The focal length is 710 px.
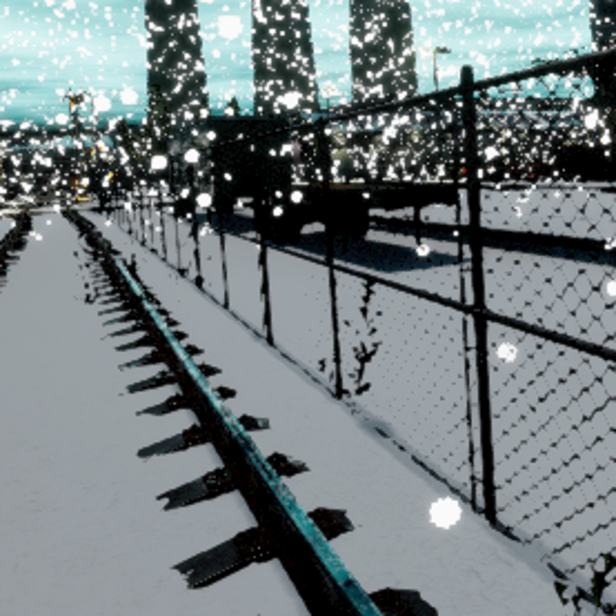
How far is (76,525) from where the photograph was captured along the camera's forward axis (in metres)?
3.98

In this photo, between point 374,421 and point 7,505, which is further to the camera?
point 374,421

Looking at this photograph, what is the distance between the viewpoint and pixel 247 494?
3860 mm

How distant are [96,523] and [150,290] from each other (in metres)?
7.49

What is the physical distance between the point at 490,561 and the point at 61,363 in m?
5.29

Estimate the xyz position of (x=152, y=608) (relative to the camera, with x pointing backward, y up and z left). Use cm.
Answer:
(-315, -113, 55)

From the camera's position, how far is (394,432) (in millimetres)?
4697

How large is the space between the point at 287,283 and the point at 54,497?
7817 millimetres

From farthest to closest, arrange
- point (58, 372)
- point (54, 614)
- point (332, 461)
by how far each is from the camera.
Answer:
point (58, 372) > point (332, 461) > point (54, 614)

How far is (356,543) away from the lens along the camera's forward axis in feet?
10.8

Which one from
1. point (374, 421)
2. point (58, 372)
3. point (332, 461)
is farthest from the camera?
point (58, 372)

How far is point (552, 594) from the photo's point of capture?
2.75 m

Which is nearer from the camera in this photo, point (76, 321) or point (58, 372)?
point (58, 372)

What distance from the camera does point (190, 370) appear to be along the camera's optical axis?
5.72 m

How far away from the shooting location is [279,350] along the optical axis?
703 centimetres

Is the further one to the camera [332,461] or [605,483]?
[332,461]

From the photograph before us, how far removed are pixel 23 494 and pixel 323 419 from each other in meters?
1.71

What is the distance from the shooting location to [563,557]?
3065 mm

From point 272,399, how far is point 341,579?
2.82 m

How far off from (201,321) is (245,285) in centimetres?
318

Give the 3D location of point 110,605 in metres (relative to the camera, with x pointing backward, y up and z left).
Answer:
(-3.20, -1.13, 0.71)

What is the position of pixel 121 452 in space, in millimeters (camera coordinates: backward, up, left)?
(-4845, -831, 1057)

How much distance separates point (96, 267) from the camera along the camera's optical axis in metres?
14.7
